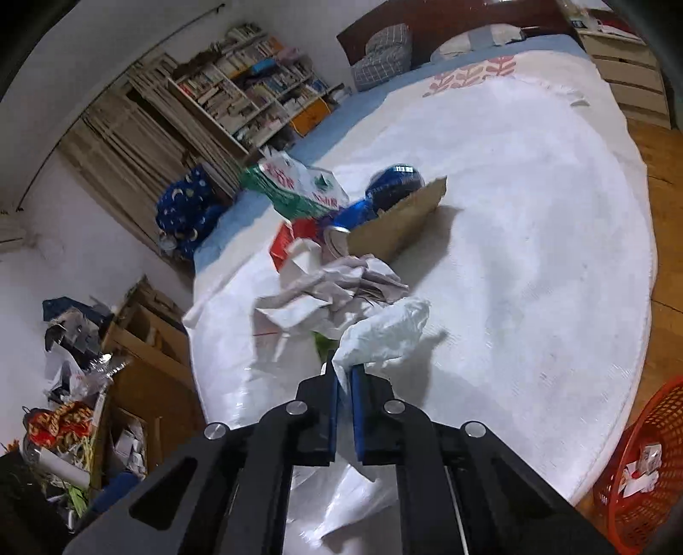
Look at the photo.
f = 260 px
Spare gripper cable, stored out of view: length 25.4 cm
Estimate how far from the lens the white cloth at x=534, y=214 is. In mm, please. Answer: 156 mm
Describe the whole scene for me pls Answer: A black two-finger gripper is at a crumpled white piece of plastic or tissue above a white-covered bed. A pile of rubbish including crumpled paper, a piece of cardboard and a green-and-white packet sits on the bed. Shelves of books and curtains are in the background, with a basket on the wooden floor at the right.
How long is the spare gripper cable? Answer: 25.4 cm
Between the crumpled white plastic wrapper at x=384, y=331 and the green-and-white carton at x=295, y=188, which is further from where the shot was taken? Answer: the green-and-white carton
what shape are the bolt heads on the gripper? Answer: Round
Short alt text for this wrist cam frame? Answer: Gripper holding crumpled white wrapper over bed
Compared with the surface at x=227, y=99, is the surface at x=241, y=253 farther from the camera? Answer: no
